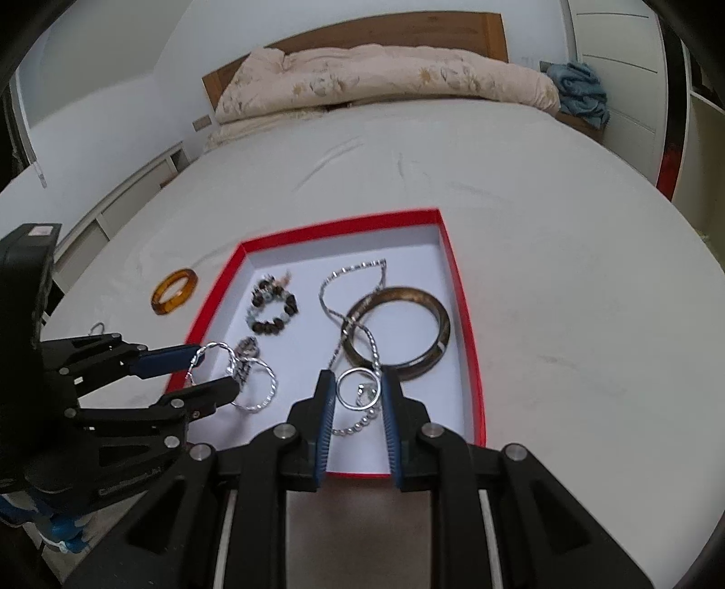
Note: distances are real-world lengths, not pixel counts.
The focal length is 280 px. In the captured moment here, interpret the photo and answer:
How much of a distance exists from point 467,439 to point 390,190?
0.323 m

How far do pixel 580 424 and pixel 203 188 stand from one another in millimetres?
852

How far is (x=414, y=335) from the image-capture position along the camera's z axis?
0.190 meters

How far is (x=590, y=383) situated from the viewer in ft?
0.440

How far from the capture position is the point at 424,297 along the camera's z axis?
0.661 ft

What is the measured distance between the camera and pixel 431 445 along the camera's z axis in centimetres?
7.3

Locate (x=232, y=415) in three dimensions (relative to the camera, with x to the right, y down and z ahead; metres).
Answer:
(-0.093, 0.082, 0.180)

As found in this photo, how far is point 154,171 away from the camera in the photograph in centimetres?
139.9

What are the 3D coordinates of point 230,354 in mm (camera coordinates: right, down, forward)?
(-101, 39, 200)

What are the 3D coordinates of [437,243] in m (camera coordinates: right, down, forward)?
(0.072, -0.056, 0.244)

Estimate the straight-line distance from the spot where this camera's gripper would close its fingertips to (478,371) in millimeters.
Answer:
58

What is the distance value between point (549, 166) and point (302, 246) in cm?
43.1

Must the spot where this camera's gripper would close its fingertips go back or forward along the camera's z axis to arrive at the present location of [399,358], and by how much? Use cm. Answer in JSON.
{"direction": "forward", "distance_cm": 5.2}

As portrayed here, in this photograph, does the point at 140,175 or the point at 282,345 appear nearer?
the point at 282,345

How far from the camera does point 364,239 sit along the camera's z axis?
0.256m

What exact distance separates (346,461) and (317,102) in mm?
1318

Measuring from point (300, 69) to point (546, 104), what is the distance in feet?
3.832

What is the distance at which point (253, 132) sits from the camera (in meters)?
1.117

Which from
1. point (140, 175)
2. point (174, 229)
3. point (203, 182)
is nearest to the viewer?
point (174, 229)

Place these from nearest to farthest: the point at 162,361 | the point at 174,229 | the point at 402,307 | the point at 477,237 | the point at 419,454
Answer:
the point at 419,454
the point at 162,361
the point at 402,307
the point at 477,237
the point at 174,229

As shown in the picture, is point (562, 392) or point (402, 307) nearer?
point (562, 392)

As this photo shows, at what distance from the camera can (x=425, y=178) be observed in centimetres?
36.4

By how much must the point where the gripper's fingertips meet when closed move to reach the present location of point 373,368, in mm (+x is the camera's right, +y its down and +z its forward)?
(8, 4, 47)

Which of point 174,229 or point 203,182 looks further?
point 203,182

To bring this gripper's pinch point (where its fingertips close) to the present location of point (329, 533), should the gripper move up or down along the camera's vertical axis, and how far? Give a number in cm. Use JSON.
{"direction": "down", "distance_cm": 9.0}

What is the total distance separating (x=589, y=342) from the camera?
0.153 m

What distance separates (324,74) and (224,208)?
97.4 centimetres
